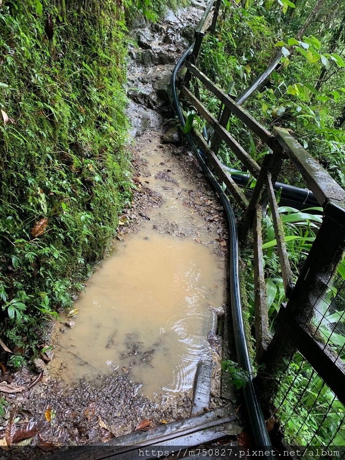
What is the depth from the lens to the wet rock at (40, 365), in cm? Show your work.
Opposite edges: (37, 358), (42, 371)
Actual size parallel to the image plane ~ 10.5 cm
Size in the image = sqrt((42 - 37)**2 + (371 - 358)**2) = 14 px
Focal length ~ 290 px
Distance from the camera = focal length * actual size / size in the image = 290 * 10.5 / 14 = 217.5 cm
